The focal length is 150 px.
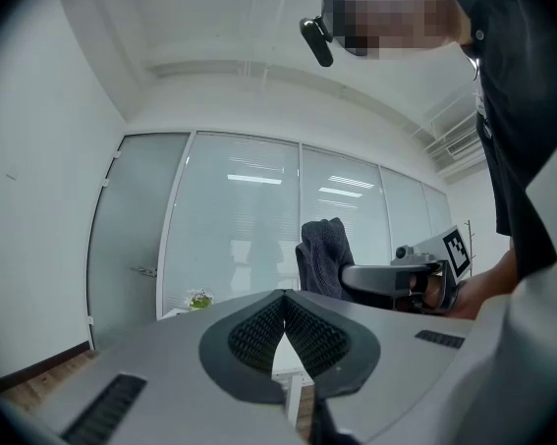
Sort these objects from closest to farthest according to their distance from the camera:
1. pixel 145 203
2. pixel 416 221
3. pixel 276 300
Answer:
pixel 276 300, pixel 145 203, pixel 416 221

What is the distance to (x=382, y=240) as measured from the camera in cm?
132.2

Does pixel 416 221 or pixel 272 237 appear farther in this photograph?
pixel 416 221

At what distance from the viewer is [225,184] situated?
1187mm

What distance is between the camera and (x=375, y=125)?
170.6 centimetres

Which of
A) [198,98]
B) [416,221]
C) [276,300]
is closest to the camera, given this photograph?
[276,300]

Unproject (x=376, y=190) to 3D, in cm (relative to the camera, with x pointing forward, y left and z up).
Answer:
(145.1, -109.7, 35.9)

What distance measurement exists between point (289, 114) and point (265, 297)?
185.1cm

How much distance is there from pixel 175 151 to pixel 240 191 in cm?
76.6

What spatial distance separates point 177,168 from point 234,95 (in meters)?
1.090

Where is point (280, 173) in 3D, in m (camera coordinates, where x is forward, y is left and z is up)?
(1.288, -0.016, 0.441)

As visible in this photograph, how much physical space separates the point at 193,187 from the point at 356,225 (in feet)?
4.919

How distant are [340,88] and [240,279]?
8.802ft

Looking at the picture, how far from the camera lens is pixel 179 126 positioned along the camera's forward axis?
1.180 metres

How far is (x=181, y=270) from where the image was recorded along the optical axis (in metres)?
0.999

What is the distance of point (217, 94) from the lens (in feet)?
4.392

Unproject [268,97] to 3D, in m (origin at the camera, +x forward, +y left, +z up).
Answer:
(1.445, 0.126, 1.484)

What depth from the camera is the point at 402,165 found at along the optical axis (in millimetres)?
1632

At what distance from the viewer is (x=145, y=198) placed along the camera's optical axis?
3.403 ft

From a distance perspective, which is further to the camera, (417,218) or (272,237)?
(417,218)

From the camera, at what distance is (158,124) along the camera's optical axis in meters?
1.141

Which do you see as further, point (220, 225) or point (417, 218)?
point (417, 218)

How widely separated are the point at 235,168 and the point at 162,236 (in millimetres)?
817
